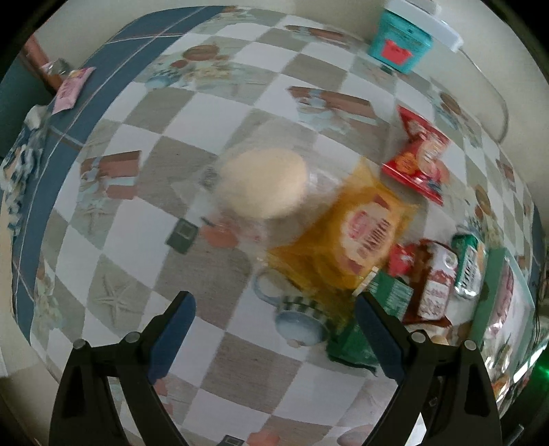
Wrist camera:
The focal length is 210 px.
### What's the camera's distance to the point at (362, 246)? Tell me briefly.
Looks like 12.1 cm.

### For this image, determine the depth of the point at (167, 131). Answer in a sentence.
That's 16.2 cm.

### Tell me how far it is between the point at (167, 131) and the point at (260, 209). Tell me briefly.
Roughly 13.3 cm in a straight line.

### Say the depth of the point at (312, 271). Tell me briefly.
12.9 cm from the camera.

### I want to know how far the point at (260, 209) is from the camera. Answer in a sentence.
That's 11.6 cm.

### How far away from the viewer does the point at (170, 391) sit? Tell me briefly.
Around 13.0 cm.

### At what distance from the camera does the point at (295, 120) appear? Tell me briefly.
17.2 cm, roughly.

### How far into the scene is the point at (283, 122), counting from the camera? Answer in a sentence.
The point at (283, 122) sits about 17.0 cm away.

